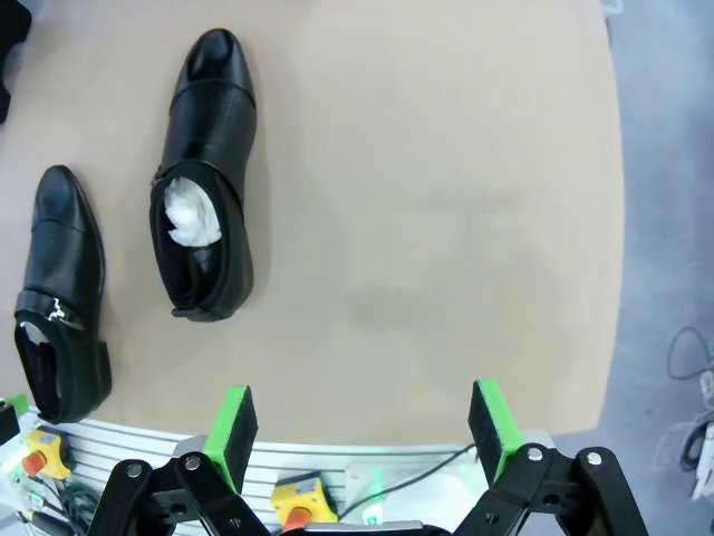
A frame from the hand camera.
(1) ok so the spot at pixel (532,89) and the spot at pixel (348,459), which one is further away from the camera in this shot
Answer in a sentence.
Solution: Of the spot at pixel (532,89) and the spot at pixel (348,459), the more distant from the viewpoint is the spot at pixel (348,459).
(2) ok so the spot at pixel (445,393) and the spot at pixel (696,297), which one is further away from the camera in this shot
Answer in a sentence.
Solution: Of the spot at pixel (445,393) and the spot at pixel (696,297), the more distant from the viewpoint is the spot at pixel (696,297).
(3) Depth to the spot at pixel (517,297), please. Measure in mm. Answer in a sentence.
Solution: Looking through the camera, the spot at pixel (517,297) is about 382 mm away.
(4) i need the depth for the spot at pixel (112,99)
Measure in mm. Answer in a sentence.
Solution: The range from the camera to the spot at pixel (112,99) is 359 mm.
(5) Distance between the spot at pixel (306,153) and the spot at pixel (112,99) please
Measure in mm. Reply in plain English.
Solution: Straight-line distance, the spot at pixel (306,153) to the spot at pixel (112,99): 235 mm.
(6) Depth reading at the spot at pixel (306,153) (mm)? Answer in a sentence.
Solution: The range from the camera to the spot at pixel (306,153) is 366 mm.
(7) Based on this photo, what's the distance between the spot at pixel (445,393) and the spot at pixel (696,297) (mm)? Answer in a sentence.
Solution: From the spot at pixel (445,393) to the spot at pixel (696,297) it is 1582 mm.
